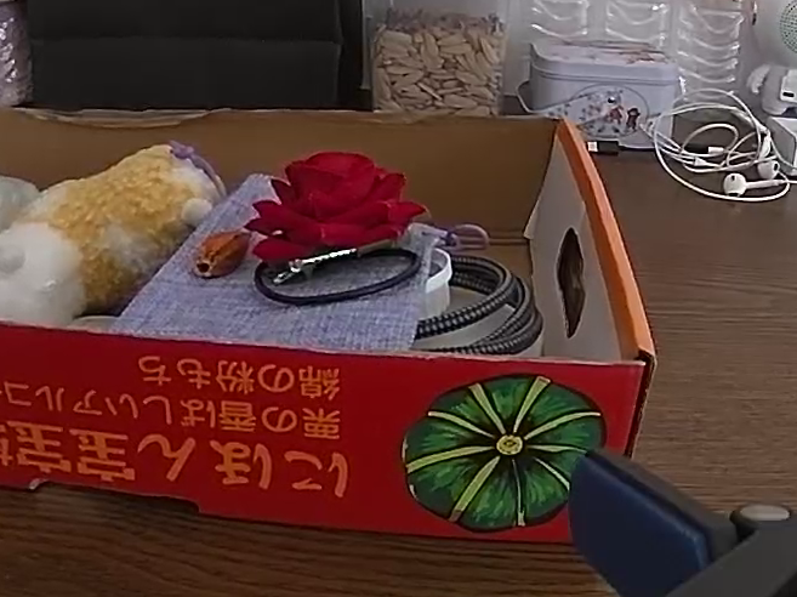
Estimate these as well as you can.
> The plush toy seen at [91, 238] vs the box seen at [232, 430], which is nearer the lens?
The box
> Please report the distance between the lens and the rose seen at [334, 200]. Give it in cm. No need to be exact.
About 30 cm
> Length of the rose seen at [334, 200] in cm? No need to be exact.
About 5 cm
